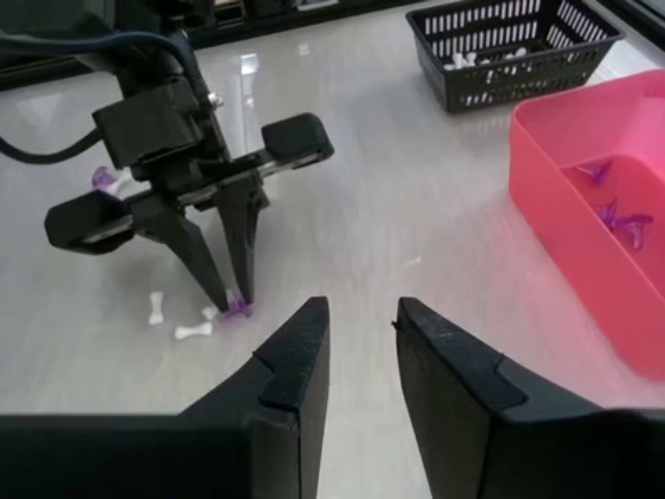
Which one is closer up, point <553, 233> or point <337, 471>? point <337, 471>
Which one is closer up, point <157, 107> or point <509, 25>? point <157, 107>
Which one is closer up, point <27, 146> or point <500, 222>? point <500, 222>
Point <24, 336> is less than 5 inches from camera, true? no
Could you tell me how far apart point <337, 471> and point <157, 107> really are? 8.6 inches
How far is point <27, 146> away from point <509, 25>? 19.6 inches
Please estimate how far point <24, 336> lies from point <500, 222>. 13.6 inches
